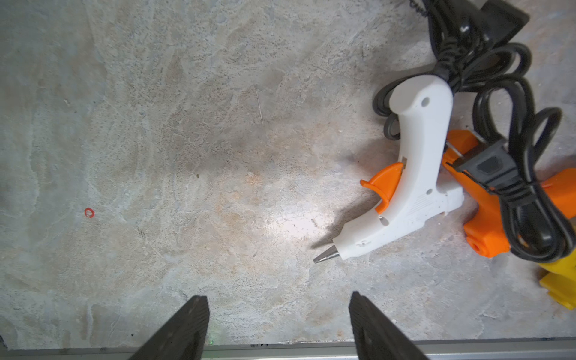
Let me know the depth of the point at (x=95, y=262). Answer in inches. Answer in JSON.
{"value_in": 7.8}
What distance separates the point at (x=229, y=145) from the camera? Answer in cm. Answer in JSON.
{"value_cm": 16.5}
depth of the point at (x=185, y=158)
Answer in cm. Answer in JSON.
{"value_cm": 16.8}
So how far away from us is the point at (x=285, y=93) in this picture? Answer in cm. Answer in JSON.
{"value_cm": 15.3}
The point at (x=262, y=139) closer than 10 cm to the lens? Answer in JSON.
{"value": false}
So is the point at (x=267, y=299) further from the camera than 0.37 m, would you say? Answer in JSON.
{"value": false}
